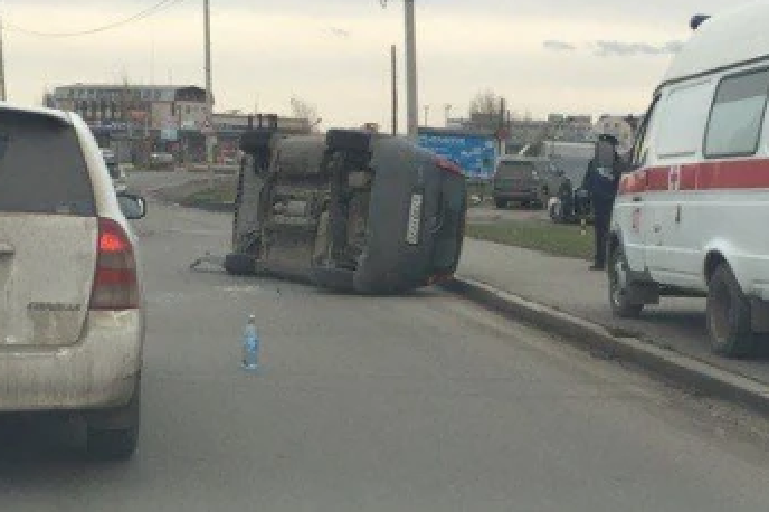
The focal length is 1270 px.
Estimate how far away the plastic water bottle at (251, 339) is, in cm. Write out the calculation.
Endpoints: (253, 314), (248, 371)
Real span ≈ 39.9 cm
Span in pixels = sqrt((253 - 248)^2 + (371 - 314)^2) = 57 px
Distance = focal length * real span / span in pixels = 1270 * 39.9 / 57 = 889.0 cm
